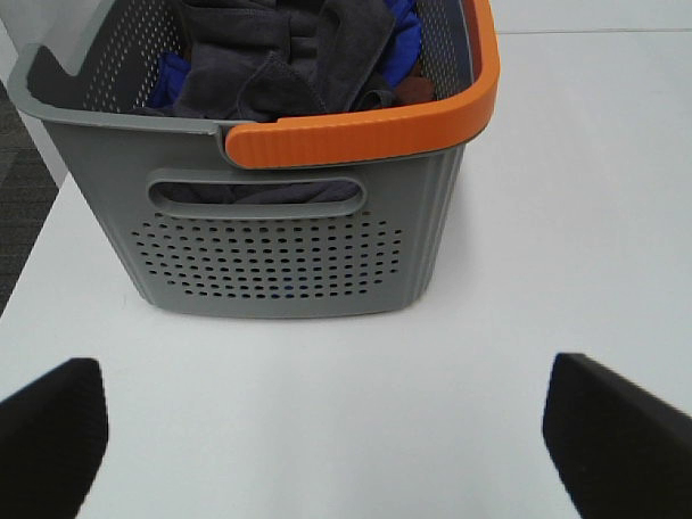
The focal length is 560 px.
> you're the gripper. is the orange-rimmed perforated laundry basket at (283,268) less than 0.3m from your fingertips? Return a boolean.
True
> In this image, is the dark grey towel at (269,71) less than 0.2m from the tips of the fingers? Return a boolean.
False
